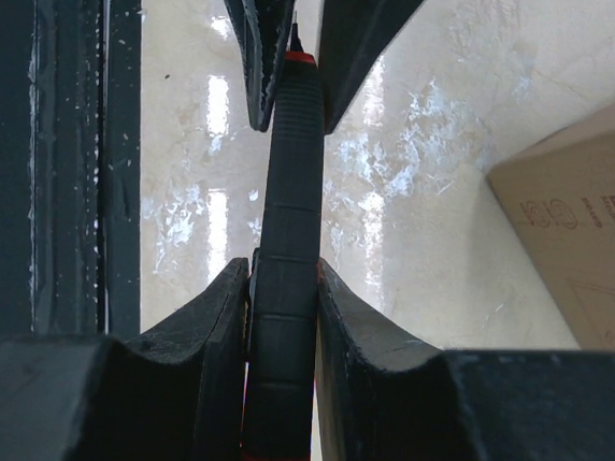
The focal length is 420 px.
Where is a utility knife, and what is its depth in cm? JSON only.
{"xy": [284, 220], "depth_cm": 11.9}
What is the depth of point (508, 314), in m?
0.366
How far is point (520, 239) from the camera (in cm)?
36.2
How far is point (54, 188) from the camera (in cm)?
39.8
